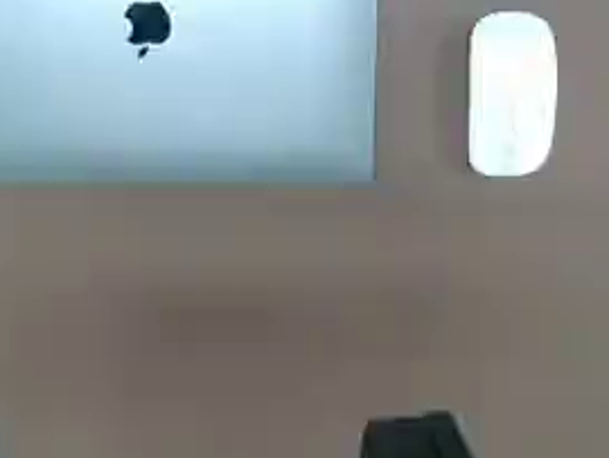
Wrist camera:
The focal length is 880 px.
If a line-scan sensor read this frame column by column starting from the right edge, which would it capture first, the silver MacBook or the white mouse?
the white mouse

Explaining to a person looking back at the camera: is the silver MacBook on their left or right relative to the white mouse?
right

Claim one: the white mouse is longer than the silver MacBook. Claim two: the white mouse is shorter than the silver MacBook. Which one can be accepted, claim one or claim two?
claim two

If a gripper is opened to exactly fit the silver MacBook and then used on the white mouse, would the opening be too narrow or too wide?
too wide

